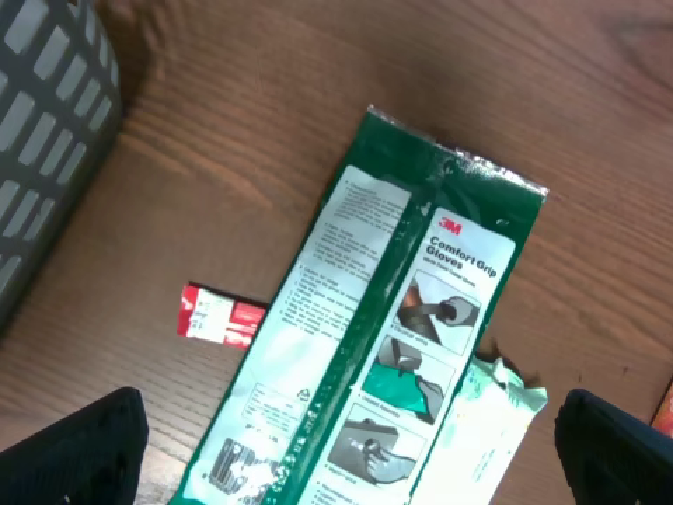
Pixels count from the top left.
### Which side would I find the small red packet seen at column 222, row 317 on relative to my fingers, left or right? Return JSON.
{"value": "left"}

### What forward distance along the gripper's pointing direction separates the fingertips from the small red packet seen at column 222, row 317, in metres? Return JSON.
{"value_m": 0.188}

